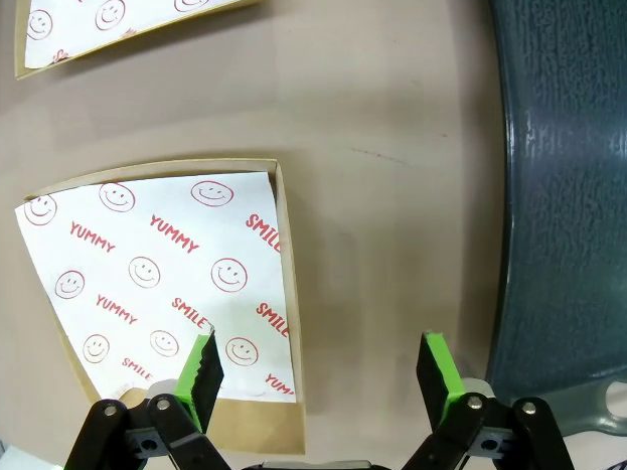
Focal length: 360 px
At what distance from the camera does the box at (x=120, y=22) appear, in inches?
5.3 inches
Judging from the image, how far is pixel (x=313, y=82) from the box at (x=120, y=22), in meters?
0.099 meters
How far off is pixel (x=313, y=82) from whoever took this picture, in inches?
5.7 inches
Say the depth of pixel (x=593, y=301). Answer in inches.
6.0 inches
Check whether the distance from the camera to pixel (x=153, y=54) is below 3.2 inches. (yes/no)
no
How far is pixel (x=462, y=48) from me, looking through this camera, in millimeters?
135 millimeters
